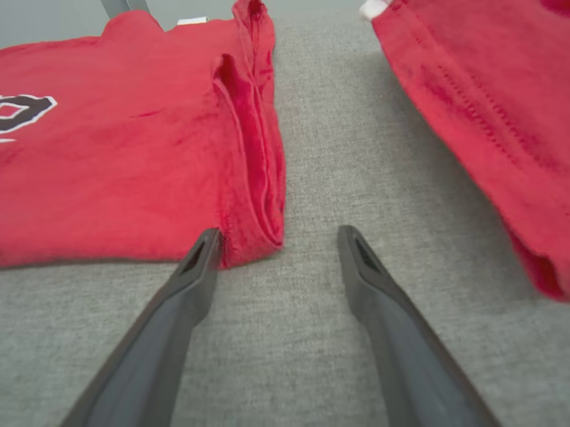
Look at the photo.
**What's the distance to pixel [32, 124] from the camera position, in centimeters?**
14.8

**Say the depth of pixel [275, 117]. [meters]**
0.138

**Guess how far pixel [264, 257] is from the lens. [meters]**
0.101

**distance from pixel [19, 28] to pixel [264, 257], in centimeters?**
69.9

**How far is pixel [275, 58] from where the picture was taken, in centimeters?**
18.3

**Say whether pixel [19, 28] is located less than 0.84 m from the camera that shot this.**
yes

